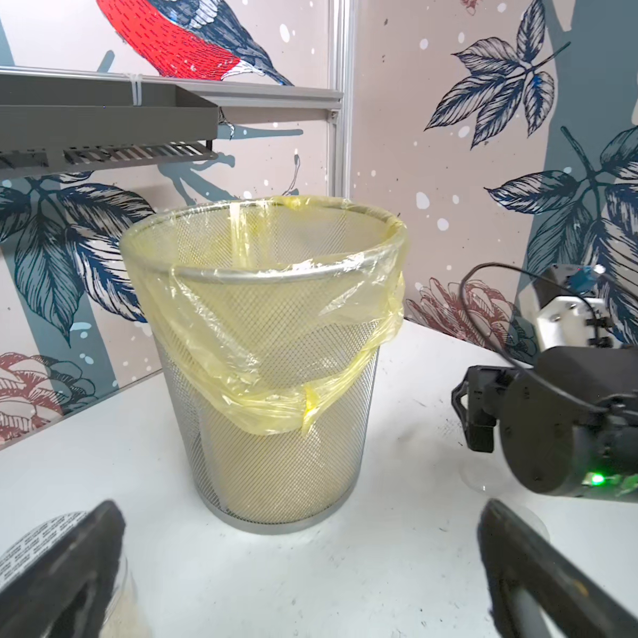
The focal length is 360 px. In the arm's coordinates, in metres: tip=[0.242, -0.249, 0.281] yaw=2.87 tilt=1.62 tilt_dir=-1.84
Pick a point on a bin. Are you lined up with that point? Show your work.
Bin: at (275, 470)
Spot straight below the gripper: below the image
Gap right in the image ≈ -0.024 m
Gap up in the image ≈ 0.181 m
Image right, in the arm's axes = (cos(yaw), sin(yaw)) = (cos(2.87), sin(2.87)) = (-0.963, 0.268)
Image up, in the arm's axes = (-sin(yaw), cos(yaw)) = (-0.268, -0.963)
Move = gap right × image right + gap up × image up = -0.024 × (-0.963, 0.268) + 0.181 × (-0.268, -0.963) = (-0.025, -0.181) m
Target = tip + move = (0.242, -0.249) + (-0.025, -0.181) = (0.217, -0.430) m
Length of the move = √((-0.025)² + (-0.181)²) = 0.183 m
Lined up (within 0.02 m)? 0.183 ≥ 0.02, so no
